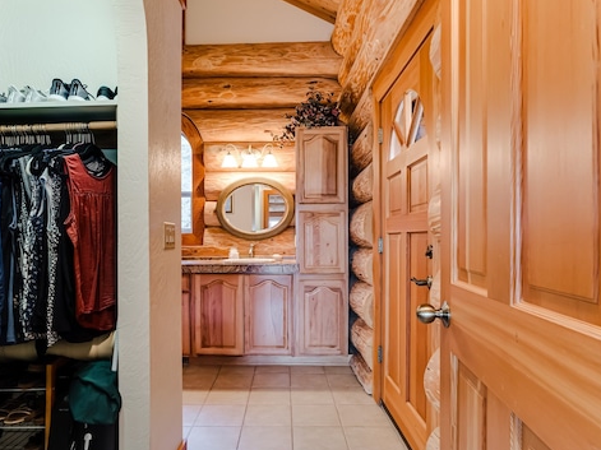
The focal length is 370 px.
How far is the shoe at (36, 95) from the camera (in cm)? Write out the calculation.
Opposite edges: (23, 98), (47, 98)
True span parallel to the image plane ≈ 10.4 cm
Span in the image = 47 - 23 = 24 px
Depth = focal length · true span / span in the image = 370 · 10.4 / 24 = 160.3 cm
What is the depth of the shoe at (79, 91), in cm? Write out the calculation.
Opposite edges: (67, 96), (92, 96)
True span parallel to the image plane ≈ 11.2 cm
Span in the image = 92 - 67 = 25 px
Depth = focal length · true span / span in the image = 370 · 11.2 / 25 = 165.8 cm
